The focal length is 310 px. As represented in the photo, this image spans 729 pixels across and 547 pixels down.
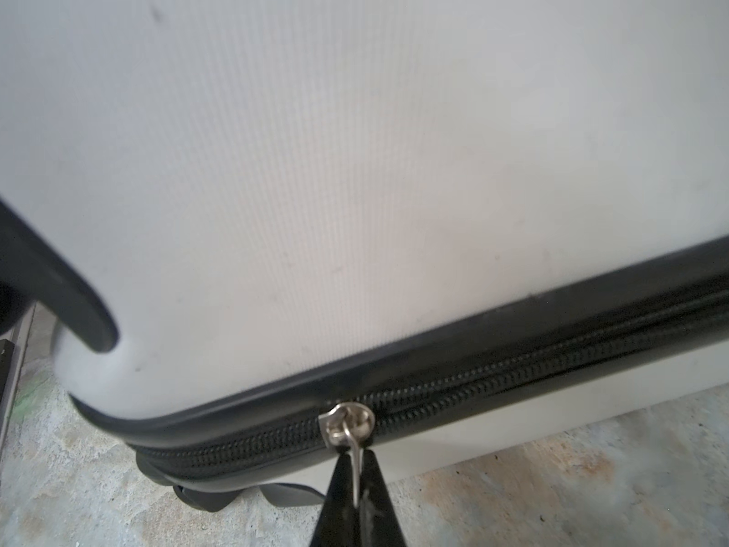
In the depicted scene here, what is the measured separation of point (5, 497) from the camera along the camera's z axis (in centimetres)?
20.5

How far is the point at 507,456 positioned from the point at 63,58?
0.661 ft

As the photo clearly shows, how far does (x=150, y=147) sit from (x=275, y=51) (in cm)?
2.1

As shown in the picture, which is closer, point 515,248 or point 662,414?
point 515,248

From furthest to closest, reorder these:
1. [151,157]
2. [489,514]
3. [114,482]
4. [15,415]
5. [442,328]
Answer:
[15,415] > [114,482] > [489,514] > [442,328] > [151,157]

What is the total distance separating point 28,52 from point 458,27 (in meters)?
0.05

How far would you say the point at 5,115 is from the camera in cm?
3.8

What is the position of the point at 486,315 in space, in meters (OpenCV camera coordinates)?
(0.025, 0.008, 0.063)

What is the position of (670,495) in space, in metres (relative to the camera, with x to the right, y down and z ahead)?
(0.137, 0.093, 0.138)

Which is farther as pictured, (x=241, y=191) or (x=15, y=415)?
(x=15, y=415)

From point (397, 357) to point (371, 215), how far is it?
0.103 ft

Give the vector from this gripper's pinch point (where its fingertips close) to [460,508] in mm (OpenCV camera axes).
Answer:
(54, 54, 59)

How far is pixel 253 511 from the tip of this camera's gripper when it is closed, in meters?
0.12

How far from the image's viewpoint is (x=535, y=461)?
0.16 meters

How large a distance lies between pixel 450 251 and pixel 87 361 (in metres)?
0.07

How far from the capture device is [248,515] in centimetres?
16.5

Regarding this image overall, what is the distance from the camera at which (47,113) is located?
0.04m

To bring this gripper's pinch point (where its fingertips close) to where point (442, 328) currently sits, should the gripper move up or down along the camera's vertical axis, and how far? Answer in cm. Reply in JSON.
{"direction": "up", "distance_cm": 4.5}

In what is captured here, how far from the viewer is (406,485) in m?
0.16

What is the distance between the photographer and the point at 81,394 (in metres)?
0.06

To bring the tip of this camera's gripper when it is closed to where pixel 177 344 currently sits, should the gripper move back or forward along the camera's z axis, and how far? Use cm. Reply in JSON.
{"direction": "back", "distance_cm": 3.3}

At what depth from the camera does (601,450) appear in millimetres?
153

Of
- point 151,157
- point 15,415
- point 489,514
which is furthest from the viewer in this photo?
point 15,415

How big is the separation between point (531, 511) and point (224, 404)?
0.511 feet

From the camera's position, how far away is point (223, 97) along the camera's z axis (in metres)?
0.04

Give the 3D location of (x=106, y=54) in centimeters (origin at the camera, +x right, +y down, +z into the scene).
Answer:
(-3.1, -2.4, 3.7)

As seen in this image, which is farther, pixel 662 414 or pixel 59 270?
pixel 662 414
